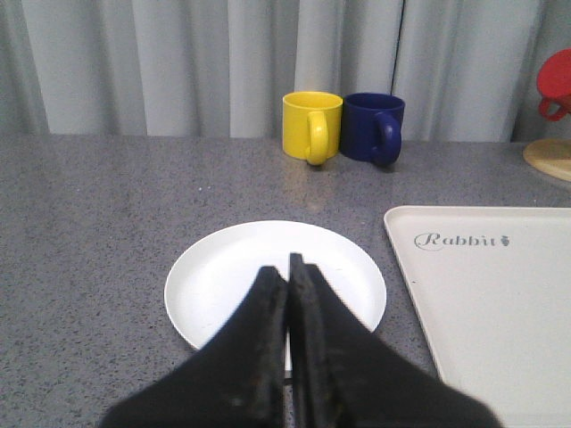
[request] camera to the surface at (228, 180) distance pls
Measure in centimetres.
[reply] About 58.2 centimetres.
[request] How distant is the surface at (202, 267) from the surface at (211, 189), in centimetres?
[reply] About 16.7 centimetres.
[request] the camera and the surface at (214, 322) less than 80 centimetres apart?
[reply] Yes.
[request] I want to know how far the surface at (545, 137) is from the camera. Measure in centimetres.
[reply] About 72.9 centimetres.
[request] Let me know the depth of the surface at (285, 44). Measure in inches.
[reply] About 26.6 inches.
